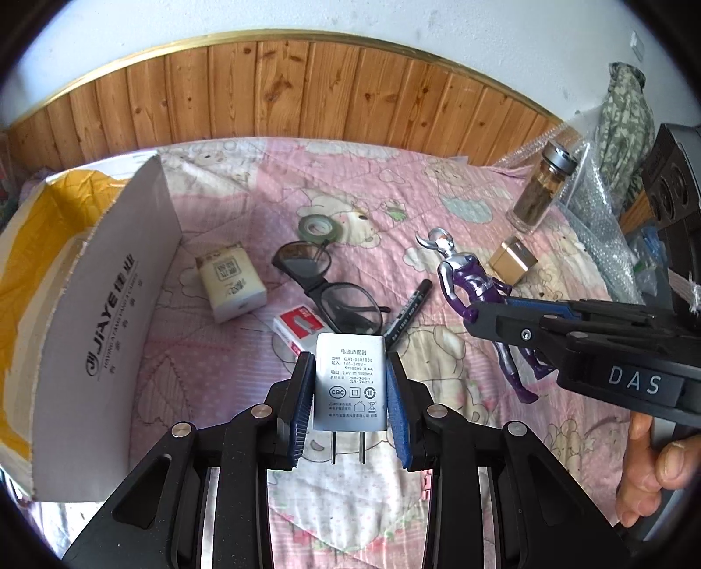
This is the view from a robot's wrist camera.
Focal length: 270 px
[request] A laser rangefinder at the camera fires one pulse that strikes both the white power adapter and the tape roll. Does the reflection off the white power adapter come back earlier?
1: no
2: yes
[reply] 2: yes
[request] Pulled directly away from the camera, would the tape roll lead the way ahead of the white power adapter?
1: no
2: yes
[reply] 2: yes
